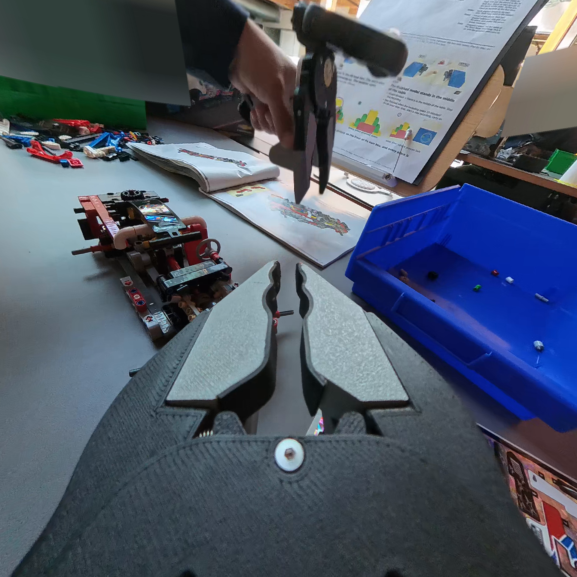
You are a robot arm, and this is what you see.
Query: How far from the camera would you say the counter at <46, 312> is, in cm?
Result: 19.5 cm
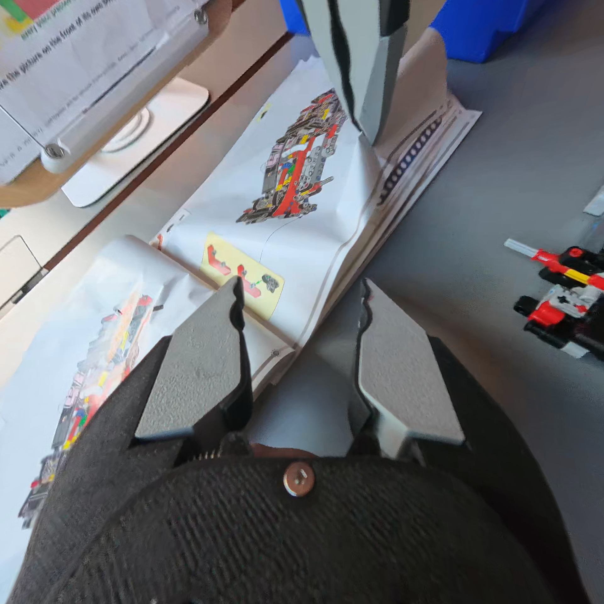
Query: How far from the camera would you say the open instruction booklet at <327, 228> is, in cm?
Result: 19.8 cm
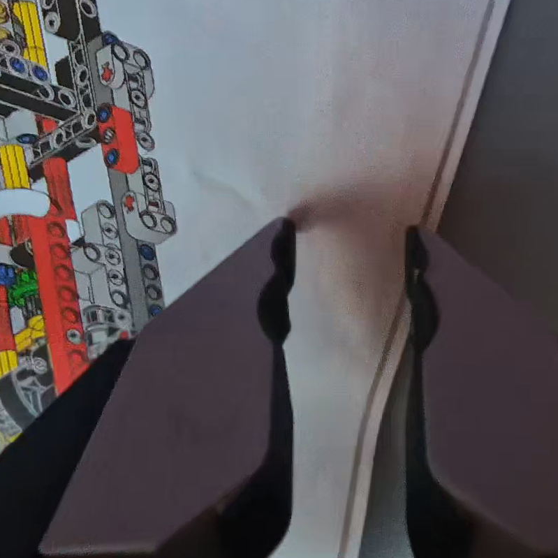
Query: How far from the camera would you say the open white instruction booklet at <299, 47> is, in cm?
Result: 14.7 cm
